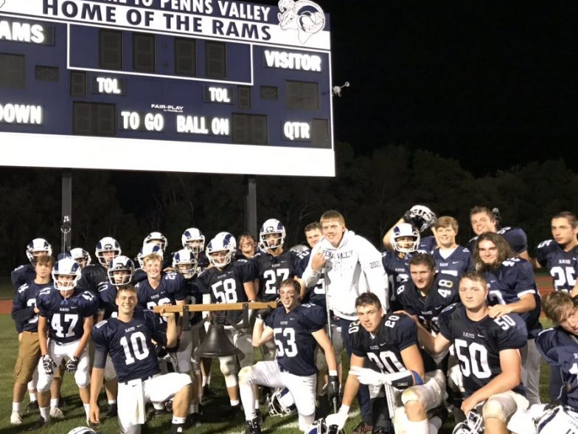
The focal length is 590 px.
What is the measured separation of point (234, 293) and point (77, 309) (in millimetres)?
1815

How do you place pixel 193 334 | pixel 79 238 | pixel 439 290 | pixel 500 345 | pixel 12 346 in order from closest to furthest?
pixel 500 345, pixel 439 290, pixel 193 334, pixel 12 346, pixel 79 238

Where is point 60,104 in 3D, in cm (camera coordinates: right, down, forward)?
(-508, -250, 1305)

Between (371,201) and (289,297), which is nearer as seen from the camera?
(289,297)

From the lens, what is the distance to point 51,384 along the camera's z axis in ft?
21.4

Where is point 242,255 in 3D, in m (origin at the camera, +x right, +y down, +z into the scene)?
(-0.66, 0.55, 8.50)

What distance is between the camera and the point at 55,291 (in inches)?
262

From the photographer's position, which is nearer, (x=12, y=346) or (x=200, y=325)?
(x=200, y=325)

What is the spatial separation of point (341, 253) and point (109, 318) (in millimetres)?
2493

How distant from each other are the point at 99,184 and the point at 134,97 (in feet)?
121

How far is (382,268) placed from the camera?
5780 mm

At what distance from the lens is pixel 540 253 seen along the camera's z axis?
6460 mm

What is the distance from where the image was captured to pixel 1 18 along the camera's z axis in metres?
12.5

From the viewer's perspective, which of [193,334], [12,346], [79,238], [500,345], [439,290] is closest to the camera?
[500,345]

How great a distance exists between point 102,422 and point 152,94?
9.02 meters

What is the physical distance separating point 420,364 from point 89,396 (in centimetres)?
370

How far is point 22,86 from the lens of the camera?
12.7 metres

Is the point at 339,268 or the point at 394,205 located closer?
the point at 339,268

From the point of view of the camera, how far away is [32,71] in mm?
12819

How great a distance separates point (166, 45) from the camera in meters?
14.0

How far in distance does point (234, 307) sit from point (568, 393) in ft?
10.6

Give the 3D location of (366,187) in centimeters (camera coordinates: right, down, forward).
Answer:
(654, -247, 5057)

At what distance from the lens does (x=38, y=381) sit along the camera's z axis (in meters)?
6.42
